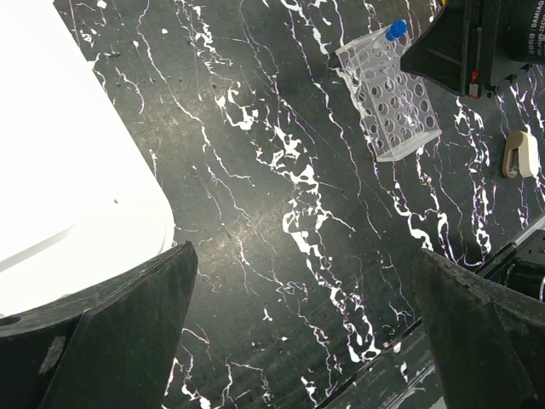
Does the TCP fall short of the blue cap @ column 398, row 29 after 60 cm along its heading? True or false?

false

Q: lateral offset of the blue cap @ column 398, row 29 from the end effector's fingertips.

right 7.9 cm

